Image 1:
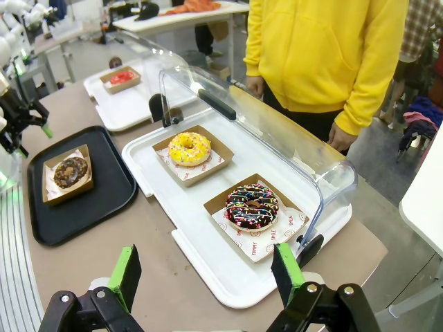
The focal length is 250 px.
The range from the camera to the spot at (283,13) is 55.7 cm.
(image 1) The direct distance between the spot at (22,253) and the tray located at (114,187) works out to 32.2 cm.
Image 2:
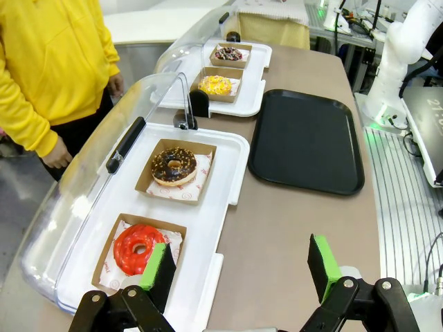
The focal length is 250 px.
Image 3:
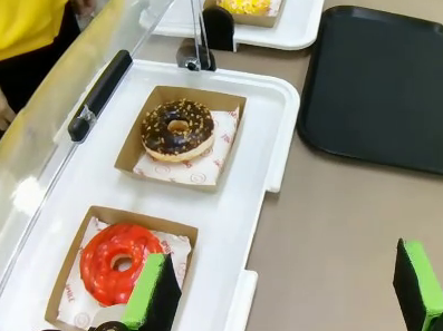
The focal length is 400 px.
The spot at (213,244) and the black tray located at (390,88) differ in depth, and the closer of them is the spot at (213,244).
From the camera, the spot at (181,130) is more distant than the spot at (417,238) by 7.1 cm.
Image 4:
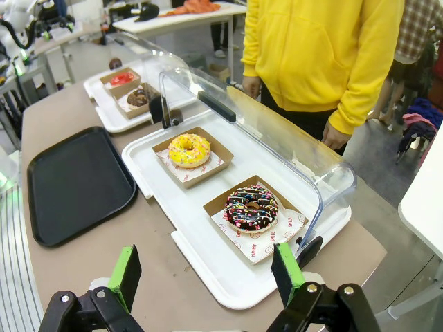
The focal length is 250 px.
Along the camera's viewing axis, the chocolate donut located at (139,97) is 74.8 cm out.
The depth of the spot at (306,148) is 32.8 cm.
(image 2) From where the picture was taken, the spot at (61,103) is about 57.9 cm away.
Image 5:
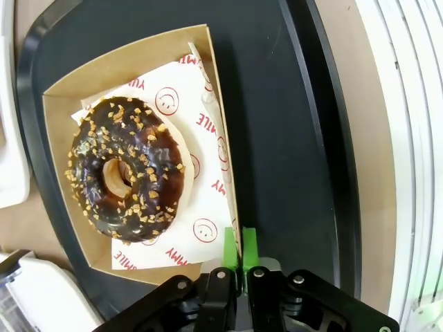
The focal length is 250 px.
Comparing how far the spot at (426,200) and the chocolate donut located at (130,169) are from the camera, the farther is the spot at (426,200).
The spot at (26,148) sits 19.4 cm from the camera.
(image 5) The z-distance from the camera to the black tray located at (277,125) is 14.5 cm.
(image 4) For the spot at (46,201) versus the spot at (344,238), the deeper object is the spot at (46,201).
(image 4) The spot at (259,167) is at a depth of 54.7 cm.
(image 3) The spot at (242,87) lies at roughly 55.7 cm from the camera.
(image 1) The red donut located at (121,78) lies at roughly 84.0 cm from the camera.
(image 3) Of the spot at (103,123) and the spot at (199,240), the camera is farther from the spot at (103,123).
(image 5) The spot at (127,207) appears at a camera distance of 14.0 cm.
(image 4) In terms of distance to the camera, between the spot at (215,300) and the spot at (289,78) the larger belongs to the spot at (289,78).
